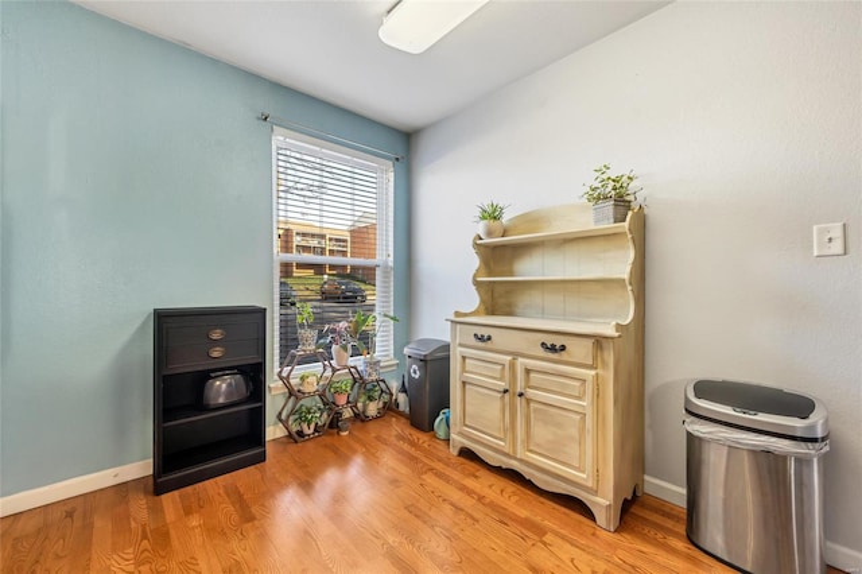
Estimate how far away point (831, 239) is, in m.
1.464
